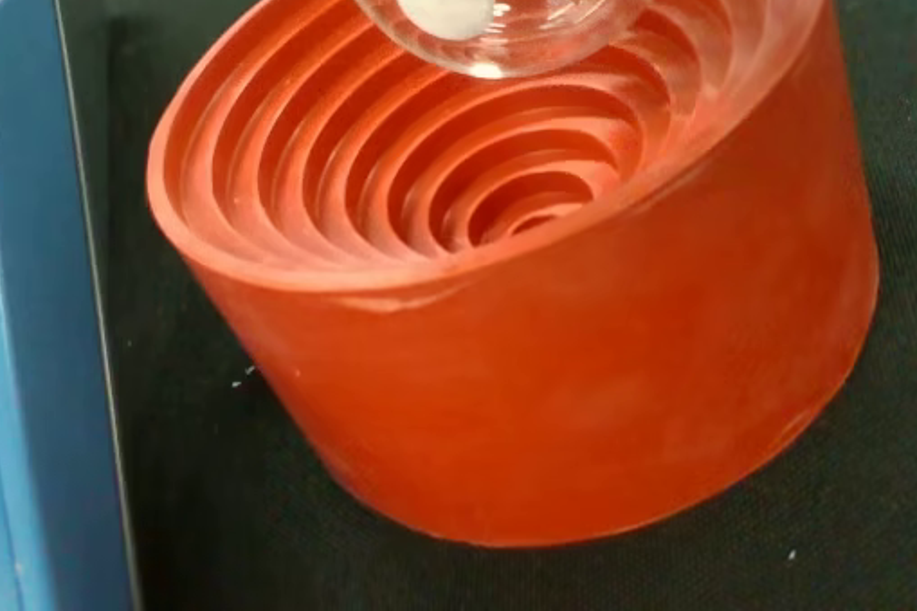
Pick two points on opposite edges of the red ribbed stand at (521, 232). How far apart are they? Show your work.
Physical span ≈ 8.3 cm
Edge pixels: (221, 314), (856, 141)
Span in pixels = sqrt((856 - 221)^2 + (314 - 141)^2) = 658 px
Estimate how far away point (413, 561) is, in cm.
14.8
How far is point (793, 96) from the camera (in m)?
0.119
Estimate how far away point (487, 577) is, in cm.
14.2
